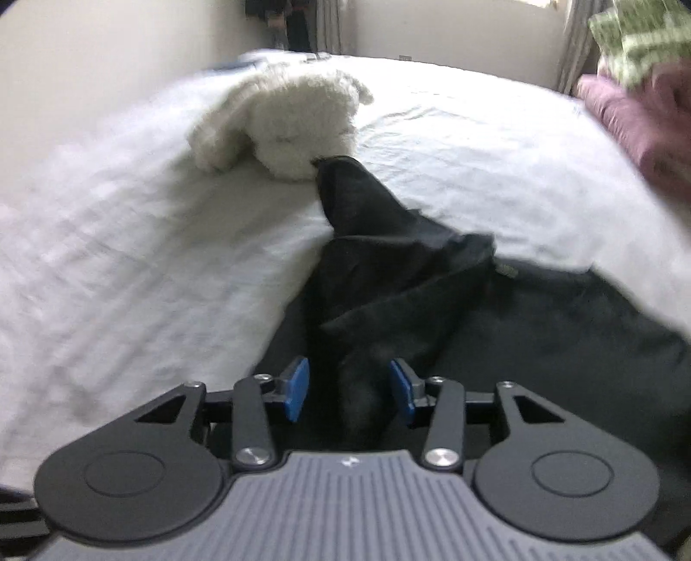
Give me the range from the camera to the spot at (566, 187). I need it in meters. About 0.338 meters from the camera.
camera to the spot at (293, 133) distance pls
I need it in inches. Looks like 11.9 inches.
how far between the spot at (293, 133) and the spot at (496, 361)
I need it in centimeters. About 28.1 centimeters, straight-line.
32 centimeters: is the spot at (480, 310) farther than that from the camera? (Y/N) N.
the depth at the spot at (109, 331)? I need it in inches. It's roughly 7.8 inches from the lens.
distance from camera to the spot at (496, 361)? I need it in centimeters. It's about 17.6 centimeters away.
